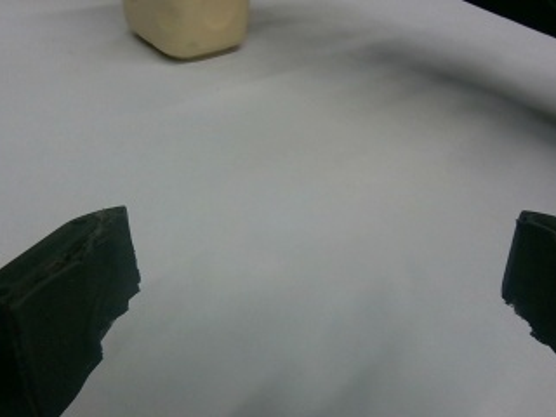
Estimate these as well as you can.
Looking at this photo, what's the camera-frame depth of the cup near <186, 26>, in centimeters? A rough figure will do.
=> 28 centimeters from the camera.
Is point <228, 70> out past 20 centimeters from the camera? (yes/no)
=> Yes
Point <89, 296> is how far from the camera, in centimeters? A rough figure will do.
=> Looks like 7 centimeters.
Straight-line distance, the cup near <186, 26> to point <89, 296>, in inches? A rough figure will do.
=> Estimated: 10 inches.
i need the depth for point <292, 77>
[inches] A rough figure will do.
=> It's 12 inches away.
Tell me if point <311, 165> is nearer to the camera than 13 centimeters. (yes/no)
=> No
